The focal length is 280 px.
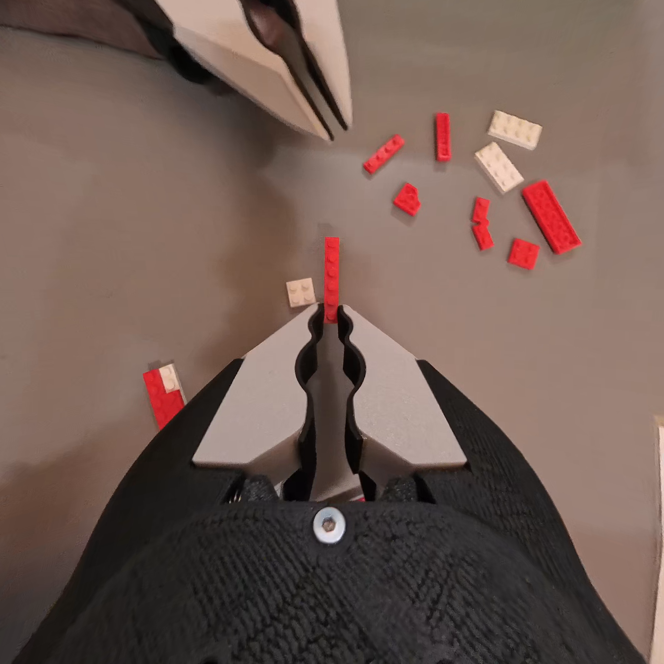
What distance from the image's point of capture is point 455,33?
19.8 cm

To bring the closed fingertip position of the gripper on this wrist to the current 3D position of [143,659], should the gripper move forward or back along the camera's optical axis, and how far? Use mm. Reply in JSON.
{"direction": "back", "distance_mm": 116}

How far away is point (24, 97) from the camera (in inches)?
7.32

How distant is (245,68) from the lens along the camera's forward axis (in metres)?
0.101

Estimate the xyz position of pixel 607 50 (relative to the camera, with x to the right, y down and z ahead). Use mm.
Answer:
(196, -201, 199)

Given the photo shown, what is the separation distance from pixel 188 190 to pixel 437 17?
0.215 meters

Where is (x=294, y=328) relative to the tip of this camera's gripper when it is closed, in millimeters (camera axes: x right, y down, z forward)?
(-15, 12, -40)

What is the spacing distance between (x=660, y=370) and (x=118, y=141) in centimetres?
38.0

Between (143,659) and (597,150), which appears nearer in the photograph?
(143,659)

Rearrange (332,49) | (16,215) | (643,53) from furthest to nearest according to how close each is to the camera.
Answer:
(643,53) → (16,215) → (332,49)

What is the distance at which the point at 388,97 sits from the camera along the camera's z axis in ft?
0.629

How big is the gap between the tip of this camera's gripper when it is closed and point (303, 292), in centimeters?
3.0

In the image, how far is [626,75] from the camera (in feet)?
0.647

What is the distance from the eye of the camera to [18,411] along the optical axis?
0.542ft

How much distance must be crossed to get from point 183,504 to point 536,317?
20.7 centimetres

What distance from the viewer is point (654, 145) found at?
0.192 metres

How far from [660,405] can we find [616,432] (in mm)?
34

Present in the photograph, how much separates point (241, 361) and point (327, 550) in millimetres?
64

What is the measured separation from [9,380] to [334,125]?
259 millimetres

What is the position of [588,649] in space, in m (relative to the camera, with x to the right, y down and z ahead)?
(0.035, 0.043, 0.038)

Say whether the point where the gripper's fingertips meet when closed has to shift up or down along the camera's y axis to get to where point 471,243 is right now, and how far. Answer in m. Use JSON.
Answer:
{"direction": "up", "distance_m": 0.044}

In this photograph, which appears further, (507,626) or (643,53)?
(643,53)

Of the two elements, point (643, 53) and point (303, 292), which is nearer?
point (303, 292)

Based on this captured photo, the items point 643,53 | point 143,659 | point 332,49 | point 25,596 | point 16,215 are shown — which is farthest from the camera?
point 643,53

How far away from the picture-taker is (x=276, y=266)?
0.178 metres

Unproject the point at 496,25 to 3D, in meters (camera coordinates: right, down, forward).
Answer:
(0.118, -0.219, 0.199)

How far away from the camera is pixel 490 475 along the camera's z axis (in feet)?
0.202
